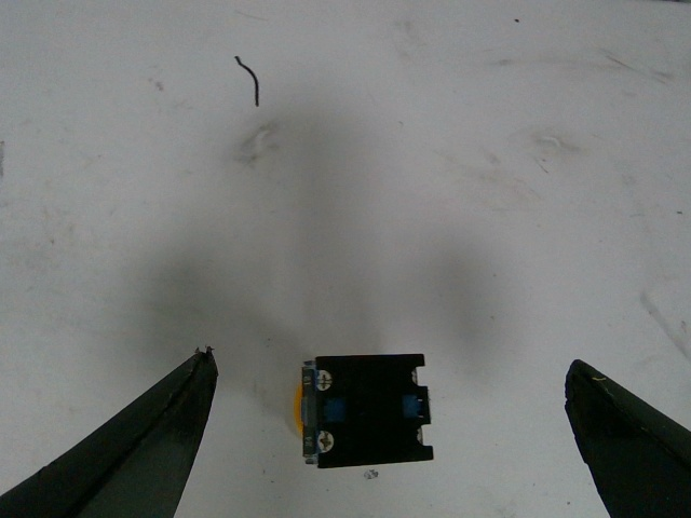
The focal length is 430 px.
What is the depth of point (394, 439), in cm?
11.5
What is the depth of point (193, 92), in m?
0.228
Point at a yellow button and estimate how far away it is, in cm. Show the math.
Pixel: (367, 411)
Endpoints: (353, 356), (362, 465)
Size in pixels = sqrt((362 - 353)**2 + (465 - 356)**2) = 109 px
Real size ~ 2.9 cm
Distance from the camera = focal length * real size / size in pixels = 430 * 2.9 / 109 = 11.4 cm
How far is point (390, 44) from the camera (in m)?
0.260
